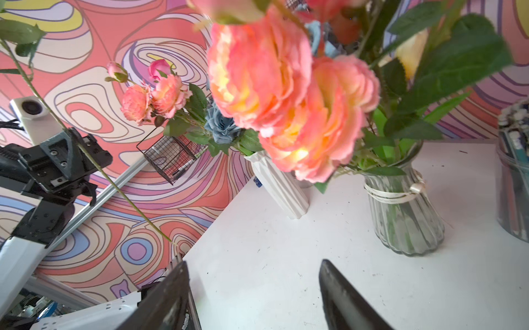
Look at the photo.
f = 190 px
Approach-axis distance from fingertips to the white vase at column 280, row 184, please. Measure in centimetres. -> The remaining forward travel before the fingers are even with the white vase at column 280, row 184 is 36.6 cm.
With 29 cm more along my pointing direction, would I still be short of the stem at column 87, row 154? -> No
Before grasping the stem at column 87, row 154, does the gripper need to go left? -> Yes
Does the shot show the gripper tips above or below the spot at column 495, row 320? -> In the shot, the gripper tips are above the spot at column 495, row 320.
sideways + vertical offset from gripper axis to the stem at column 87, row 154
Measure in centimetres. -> The sideways and vertical offset from the gripper's axis to the stem at column 87, row 154 is 27.6 cm left and 3.2 cm down.
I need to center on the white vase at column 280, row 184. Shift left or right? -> In this image, the white vase at column 280, row 184 sits on the gripper's right.
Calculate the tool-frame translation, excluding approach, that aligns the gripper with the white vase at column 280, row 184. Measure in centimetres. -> The in-plane displacement from the gripper axis to the white vase at column 280, row 184 amounts to 6.3 cm right and 18.3 cm down.
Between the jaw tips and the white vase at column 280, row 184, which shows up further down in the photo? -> The jaw tips are further down in the photo.
